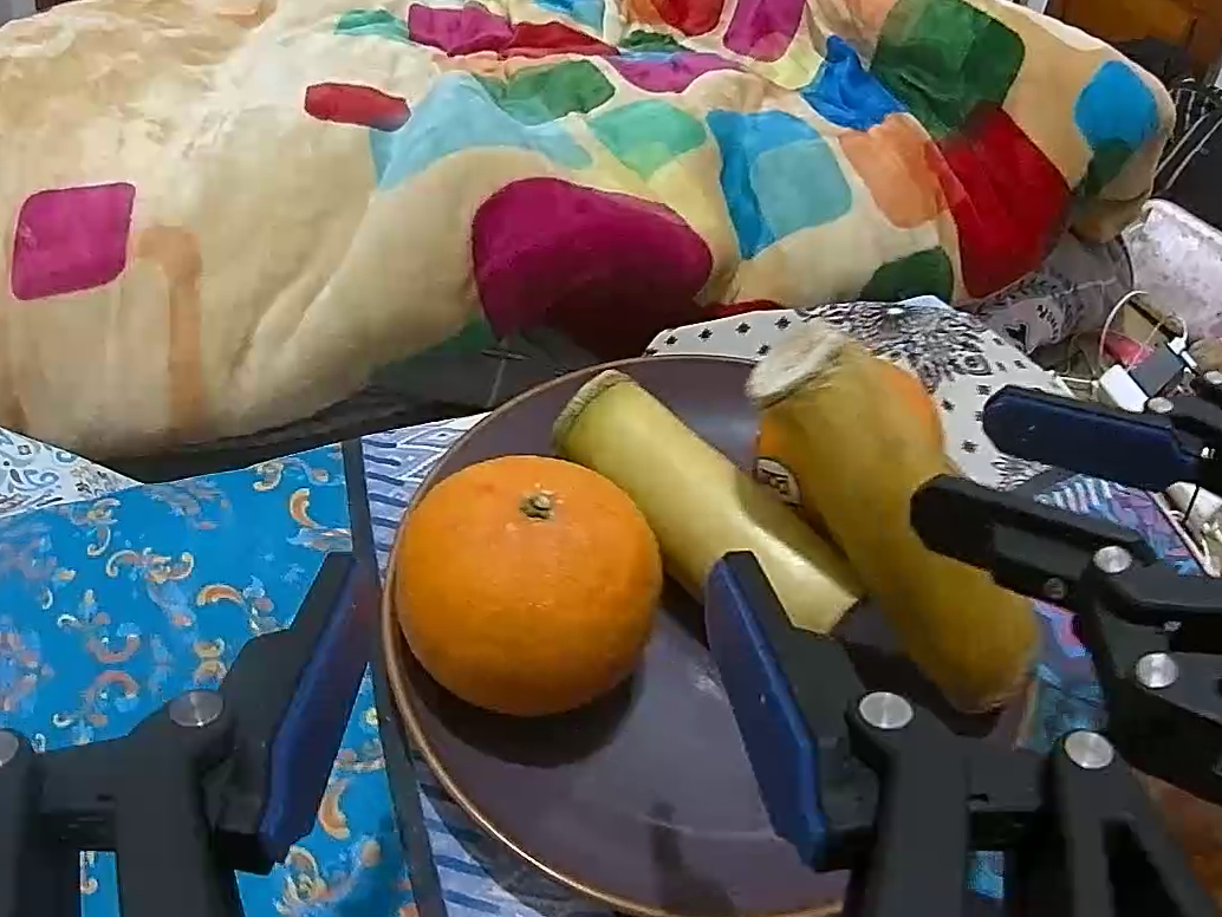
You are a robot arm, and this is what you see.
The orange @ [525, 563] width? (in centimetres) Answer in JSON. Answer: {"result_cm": 6.3}
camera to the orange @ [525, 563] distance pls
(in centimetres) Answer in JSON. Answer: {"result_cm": 15.6}
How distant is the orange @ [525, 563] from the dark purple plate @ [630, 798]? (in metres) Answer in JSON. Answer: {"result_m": 0.071}
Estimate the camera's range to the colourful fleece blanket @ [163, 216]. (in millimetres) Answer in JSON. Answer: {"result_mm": 402}
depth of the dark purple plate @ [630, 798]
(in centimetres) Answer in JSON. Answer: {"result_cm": 16.2}
